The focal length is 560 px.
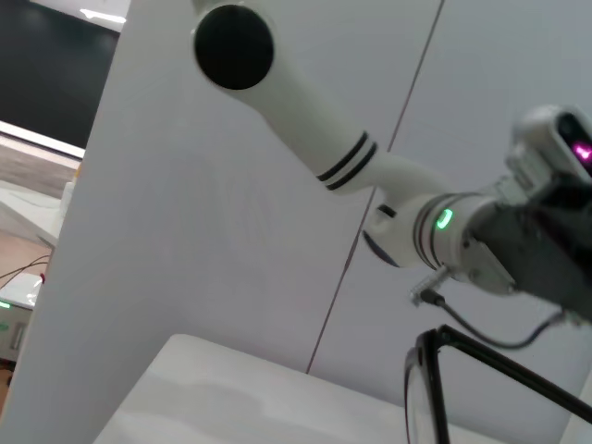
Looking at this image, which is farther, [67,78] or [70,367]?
[67,78]

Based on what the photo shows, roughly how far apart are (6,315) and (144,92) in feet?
3.014

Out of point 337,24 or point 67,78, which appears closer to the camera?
point 337,24

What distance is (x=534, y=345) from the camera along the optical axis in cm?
73.4

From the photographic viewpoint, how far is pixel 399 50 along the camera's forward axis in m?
0.686

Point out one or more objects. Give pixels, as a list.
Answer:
- temple (481,371)

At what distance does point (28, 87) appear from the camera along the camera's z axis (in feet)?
12.188

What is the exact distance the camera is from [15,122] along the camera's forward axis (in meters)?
3.736

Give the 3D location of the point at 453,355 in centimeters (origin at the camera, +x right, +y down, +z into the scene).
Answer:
(19.6, 17.2, 73.0)

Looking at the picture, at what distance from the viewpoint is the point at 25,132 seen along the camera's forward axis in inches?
146.79

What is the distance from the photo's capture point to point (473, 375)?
733 millimetres

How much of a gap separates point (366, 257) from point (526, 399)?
11.09 inches

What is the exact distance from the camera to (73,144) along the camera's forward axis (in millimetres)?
3764

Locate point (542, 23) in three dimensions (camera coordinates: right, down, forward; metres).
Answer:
(0.294, -0.245, 0.692)

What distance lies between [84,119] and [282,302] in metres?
3.430

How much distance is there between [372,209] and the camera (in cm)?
70.4

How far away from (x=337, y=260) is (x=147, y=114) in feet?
0.960

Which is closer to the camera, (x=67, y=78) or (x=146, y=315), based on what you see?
(x=146, y=315)
